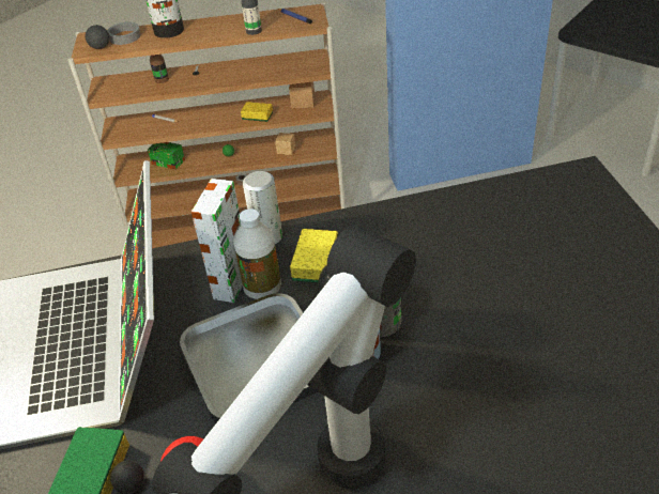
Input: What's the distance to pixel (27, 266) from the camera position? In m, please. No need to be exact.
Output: approximately 2.64m
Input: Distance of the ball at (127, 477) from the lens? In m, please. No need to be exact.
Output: approximately 0.99m
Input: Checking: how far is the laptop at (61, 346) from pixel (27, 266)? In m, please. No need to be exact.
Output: approximately 1.58m
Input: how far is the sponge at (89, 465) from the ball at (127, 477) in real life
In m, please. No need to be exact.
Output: approximately 0.06m
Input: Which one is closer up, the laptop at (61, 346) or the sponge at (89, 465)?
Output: the sponge
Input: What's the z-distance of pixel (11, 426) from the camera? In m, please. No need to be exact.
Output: approximately 1.09m
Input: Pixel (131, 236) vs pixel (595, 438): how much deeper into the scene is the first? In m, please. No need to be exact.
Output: approximately 0.22m
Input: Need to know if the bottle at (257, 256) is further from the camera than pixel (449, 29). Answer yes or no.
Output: no
